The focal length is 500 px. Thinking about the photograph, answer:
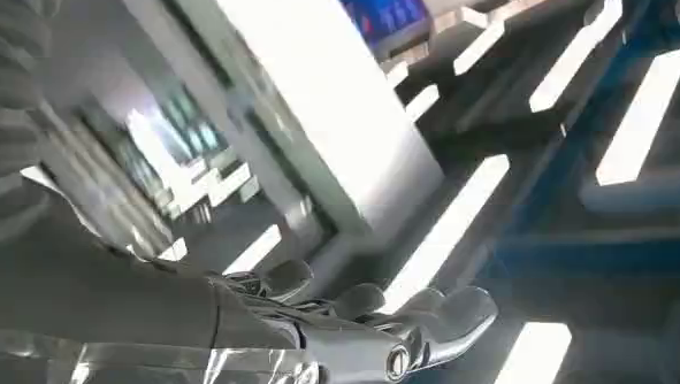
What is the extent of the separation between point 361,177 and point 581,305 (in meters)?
1.774

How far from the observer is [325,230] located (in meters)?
3.979

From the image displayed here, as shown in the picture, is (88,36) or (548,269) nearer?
(548,269)

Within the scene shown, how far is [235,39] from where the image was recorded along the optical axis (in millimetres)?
3214

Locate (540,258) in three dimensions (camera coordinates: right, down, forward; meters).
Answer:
(0.928, 0.306, 2.252)

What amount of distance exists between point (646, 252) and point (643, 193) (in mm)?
377

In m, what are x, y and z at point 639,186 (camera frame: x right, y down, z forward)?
(1.351, -0.023, 2.146)

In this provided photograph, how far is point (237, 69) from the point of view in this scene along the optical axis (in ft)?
11.195

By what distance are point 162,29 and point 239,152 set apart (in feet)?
3.396

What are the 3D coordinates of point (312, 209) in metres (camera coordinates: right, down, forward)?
(-0.207, 0.136, 3.931)

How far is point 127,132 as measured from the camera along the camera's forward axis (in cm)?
351.2

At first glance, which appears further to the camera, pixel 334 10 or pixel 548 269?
pixel 334 10

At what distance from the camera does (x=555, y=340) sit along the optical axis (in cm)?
177.2

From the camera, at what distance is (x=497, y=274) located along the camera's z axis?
2.467 metres

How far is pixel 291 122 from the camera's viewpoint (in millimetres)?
3386

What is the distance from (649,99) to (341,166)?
6.355 feet

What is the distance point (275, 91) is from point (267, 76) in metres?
0.109

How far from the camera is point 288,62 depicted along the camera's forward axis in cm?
328.2

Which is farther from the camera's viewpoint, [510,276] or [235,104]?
[235,104]

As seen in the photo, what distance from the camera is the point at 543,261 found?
2252 mm

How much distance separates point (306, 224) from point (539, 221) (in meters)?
1.883
